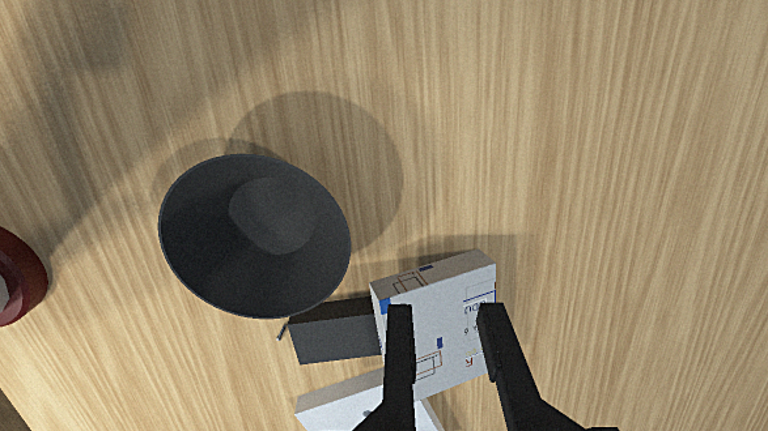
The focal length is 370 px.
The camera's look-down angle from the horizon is 65°.
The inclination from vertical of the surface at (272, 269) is 37°.
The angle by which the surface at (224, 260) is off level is 55°.
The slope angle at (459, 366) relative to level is 17°.
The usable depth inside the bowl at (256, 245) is 4.1cm.
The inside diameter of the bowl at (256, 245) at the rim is 11.7cm.
